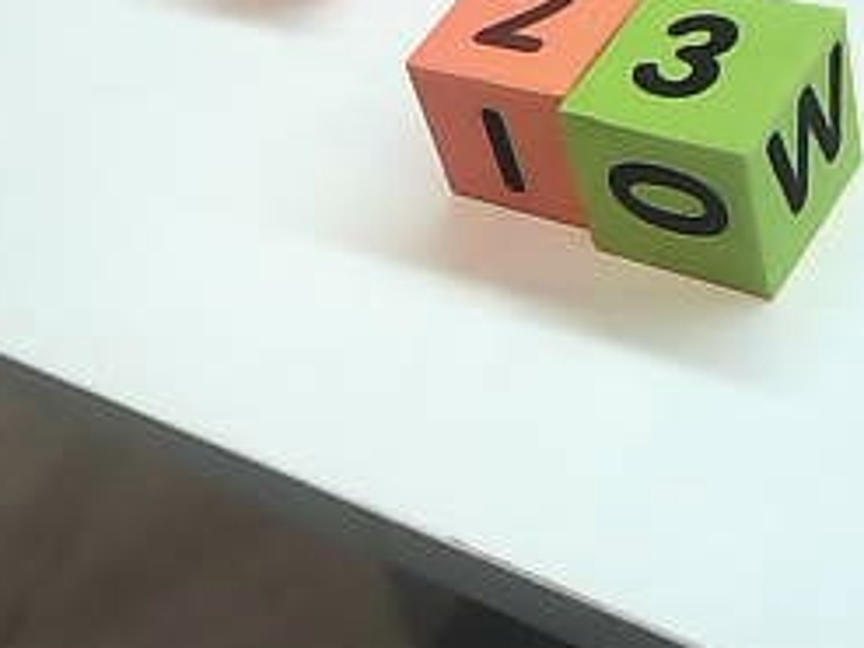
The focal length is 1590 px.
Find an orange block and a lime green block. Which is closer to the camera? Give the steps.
Orange block: pixel (533, 22), depth: about 41.1 cm
Lime green block: pixel (711, 120), depth: about 36.5 cm
Comparison: 36.5 < 41.1
Closer to the camera: lime green block
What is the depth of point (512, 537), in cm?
36.5
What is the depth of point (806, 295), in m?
0.383
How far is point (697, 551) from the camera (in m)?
0.346
